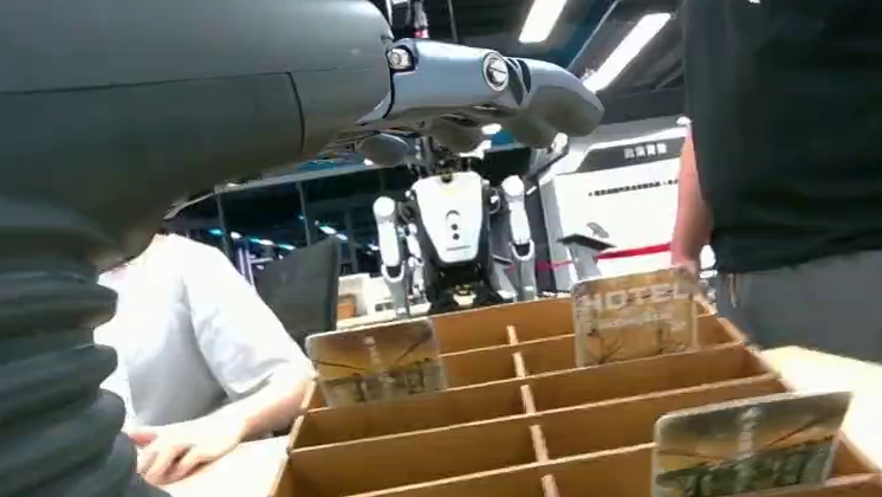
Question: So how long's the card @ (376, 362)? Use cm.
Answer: about 5.0 cm

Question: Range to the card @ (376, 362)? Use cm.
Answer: about 20.9 cm

